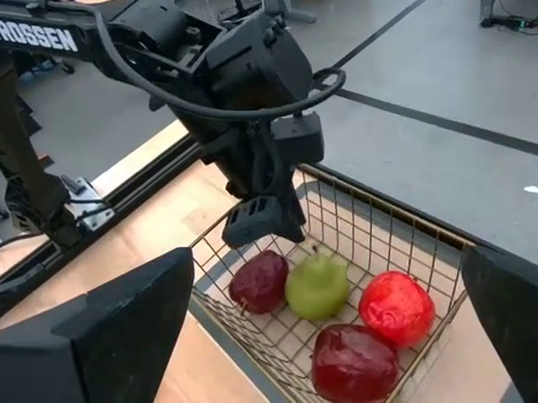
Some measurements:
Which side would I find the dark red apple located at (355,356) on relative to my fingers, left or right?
right
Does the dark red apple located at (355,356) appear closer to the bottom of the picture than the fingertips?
yes
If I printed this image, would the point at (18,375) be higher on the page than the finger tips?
no
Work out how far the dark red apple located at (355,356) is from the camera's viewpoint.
369 millimeters
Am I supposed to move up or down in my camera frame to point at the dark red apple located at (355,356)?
down
